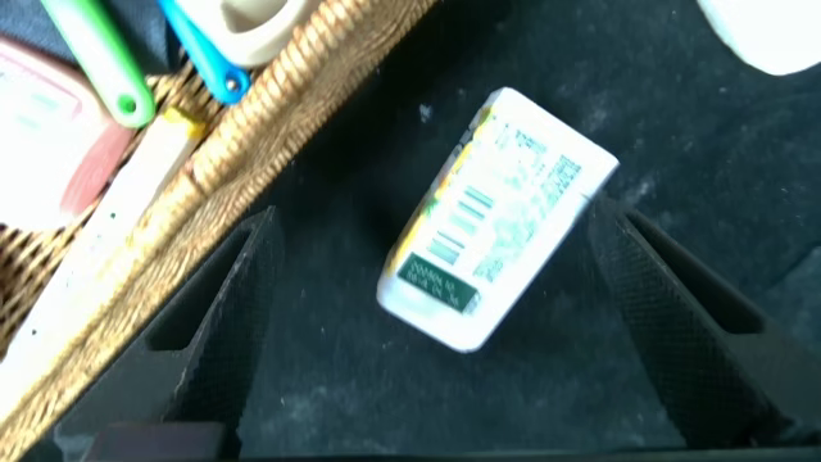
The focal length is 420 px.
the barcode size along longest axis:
2.4cm
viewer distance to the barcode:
12.8cm
